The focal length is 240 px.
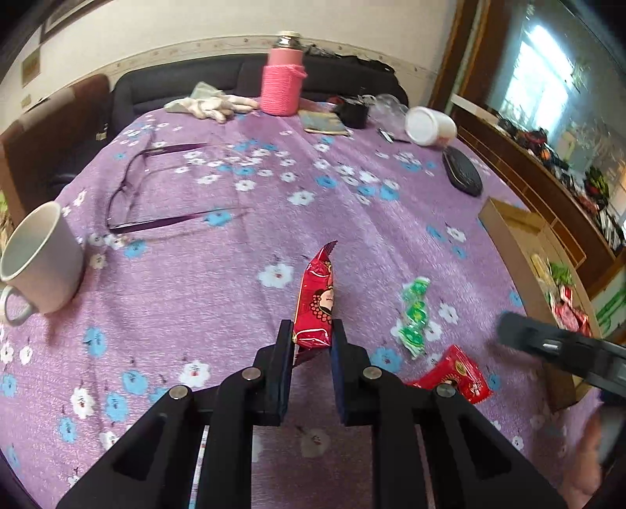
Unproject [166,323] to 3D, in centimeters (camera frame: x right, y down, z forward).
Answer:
(-10.1, 4.2, 14.3)

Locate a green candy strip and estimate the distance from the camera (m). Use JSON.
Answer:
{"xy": [413, 316], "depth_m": 0.160}

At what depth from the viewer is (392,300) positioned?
183 millimetres

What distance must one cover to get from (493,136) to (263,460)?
4.540 feet

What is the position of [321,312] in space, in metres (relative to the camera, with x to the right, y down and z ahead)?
(0.004, 0.023, 0.112)

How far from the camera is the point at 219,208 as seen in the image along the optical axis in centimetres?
22.0

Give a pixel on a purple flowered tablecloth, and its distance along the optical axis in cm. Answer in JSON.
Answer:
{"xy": [219, 274], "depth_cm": 17.6}

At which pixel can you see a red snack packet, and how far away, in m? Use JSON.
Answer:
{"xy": [316, 301], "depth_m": 0.116}

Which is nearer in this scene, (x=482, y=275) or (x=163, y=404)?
(x=163, y=404)

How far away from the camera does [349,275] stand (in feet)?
0.633

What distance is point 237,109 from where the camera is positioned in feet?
1.309

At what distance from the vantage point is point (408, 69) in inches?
47.88

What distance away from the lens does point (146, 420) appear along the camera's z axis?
0.162ft

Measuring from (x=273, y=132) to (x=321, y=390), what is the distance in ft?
1.219

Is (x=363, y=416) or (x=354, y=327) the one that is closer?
(x=363, y=416)

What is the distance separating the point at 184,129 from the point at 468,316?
1.662 feet

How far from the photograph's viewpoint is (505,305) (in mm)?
199

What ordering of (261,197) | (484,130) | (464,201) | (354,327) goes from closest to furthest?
(354,327) → (261,197) → (464,201) → (484,130)

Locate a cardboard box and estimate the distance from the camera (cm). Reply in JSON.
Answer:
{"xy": [504, 223], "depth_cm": 24.0}

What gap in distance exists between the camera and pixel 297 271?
0.621 ft

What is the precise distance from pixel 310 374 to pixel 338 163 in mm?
259

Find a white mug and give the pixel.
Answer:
(39, 262)
